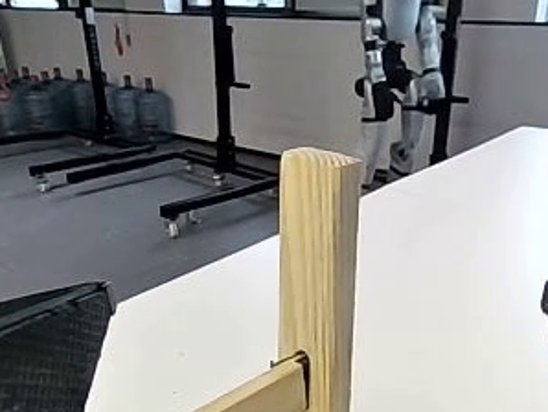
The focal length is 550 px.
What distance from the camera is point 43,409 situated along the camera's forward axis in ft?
0.26

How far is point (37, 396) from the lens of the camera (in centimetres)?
7.8

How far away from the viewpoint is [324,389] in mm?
222

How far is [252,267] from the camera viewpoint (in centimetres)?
64.3

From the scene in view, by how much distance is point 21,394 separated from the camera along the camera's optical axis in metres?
0.07

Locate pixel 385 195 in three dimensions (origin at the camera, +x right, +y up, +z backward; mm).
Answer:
(171, 15, -844)

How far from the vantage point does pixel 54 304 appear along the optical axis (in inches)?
3.38

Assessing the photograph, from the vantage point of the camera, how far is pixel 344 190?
0.19 metres

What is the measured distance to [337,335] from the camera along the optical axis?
0.21 m

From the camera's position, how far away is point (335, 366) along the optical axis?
217mm

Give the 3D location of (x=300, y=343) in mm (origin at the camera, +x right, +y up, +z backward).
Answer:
(11, -55, -221)
